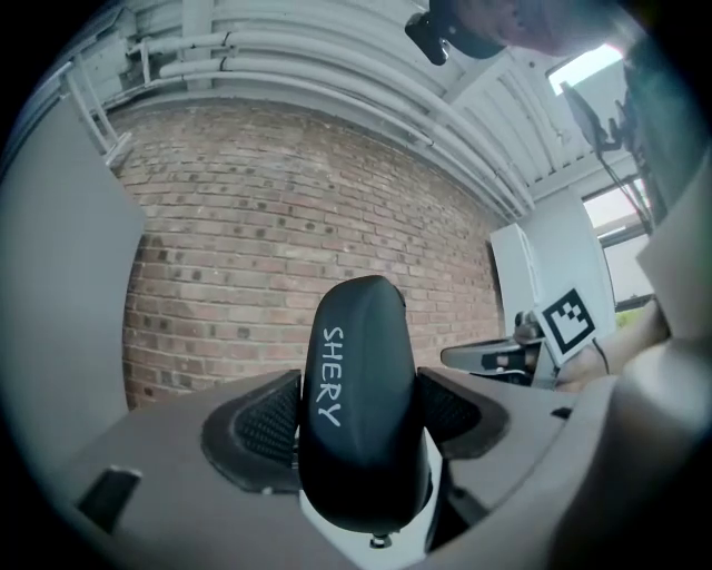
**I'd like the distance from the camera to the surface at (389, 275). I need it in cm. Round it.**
Depth: 75 centimetres.

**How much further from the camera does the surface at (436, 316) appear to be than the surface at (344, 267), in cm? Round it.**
Depth difference is 16 centimetres.

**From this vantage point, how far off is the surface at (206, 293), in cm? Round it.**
Depth: 44 centimetres.

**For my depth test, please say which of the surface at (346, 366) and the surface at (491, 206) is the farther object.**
Farther: the surface at (491, 206)

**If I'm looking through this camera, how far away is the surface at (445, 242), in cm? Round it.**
The surface at (445, 242) sits about 99 centimetres away.

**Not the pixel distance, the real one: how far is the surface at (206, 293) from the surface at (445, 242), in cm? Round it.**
My estimate is 124 centimetres.

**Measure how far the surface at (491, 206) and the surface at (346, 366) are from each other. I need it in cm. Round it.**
Just about 246 centimetres.

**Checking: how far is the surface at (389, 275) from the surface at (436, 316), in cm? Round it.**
Close to 35 centimetres.

